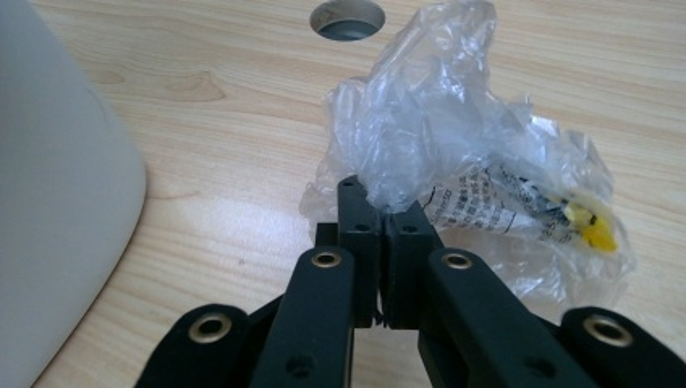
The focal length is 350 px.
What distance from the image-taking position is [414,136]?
11.2 centimetres

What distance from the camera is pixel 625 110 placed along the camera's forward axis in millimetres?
182

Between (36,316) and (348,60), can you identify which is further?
(348,60)

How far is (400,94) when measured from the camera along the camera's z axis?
120mm

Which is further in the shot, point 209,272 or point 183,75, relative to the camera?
point 183,75

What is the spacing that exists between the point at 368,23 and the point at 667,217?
19.7 cm

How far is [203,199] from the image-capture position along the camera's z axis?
16.3 centimetres

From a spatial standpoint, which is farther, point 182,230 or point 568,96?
point 568,96

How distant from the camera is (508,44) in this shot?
8.39 inches

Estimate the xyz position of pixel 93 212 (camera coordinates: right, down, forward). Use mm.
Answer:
(-91, 7, 128)

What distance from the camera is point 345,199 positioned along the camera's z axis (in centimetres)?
9.6

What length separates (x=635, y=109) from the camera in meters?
0.182

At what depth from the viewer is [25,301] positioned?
110 mm

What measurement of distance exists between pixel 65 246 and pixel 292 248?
79 mm

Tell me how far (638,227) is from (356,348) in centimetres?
12.8

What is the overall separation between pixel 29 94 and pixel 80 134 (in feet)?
0.070

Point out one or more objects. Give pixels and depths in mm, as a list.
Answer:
- crumpled plastic wrapper (453, 152): 113 mm

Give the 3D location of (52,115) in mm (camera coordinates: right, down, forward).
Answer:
(-89, -24, 107)
